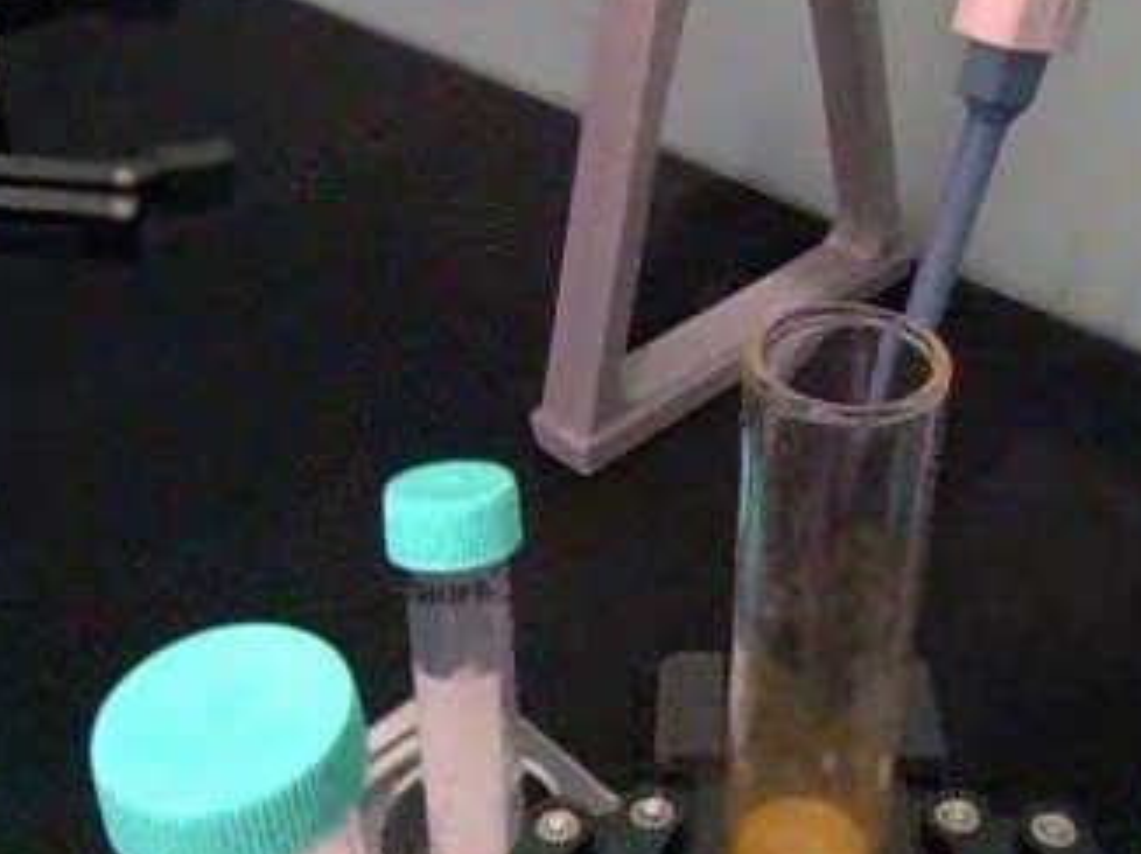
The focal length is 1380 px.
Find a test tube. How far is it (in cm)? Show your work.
Location: (813, 530)
Edges: (732, 637), (910, 644)
Size in pixels = √((910 - 732)² + (644 - 637)²) = 178 px
Actual size ≈ 1.6 cm
Depth = focal length × actual size / size in pixels = 1380 × 1.6 / 178 = 12.4 cm
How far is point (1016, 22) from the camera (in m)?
0.272
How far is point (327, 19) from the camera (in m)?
0.734
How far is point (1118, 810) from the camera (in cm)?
31.3
